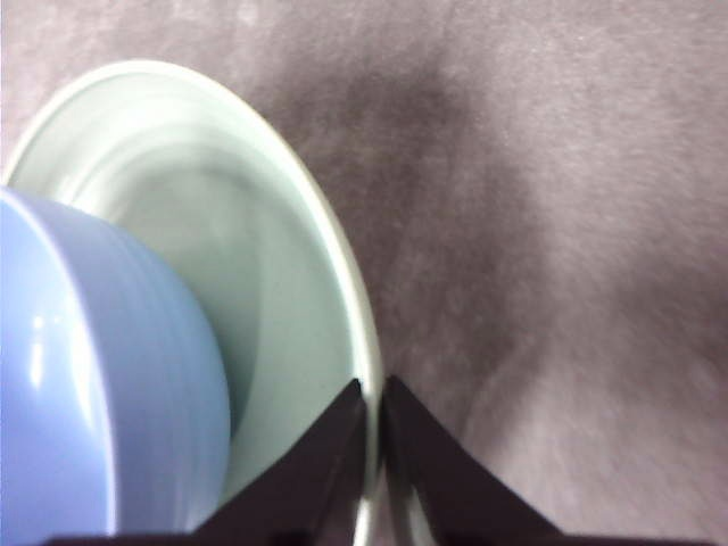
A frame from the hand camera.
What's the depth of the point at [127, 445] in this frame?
Approx. 0.103 metres.
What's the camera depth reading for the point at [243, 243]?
Approx. 0.159 metres.
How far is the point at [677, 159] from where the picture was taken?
Approx. 0.143 metres.
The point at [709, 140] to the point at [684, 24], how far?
Approx. 0.037 metres.
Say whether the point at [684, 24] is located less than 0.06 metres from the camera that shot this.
Nope.
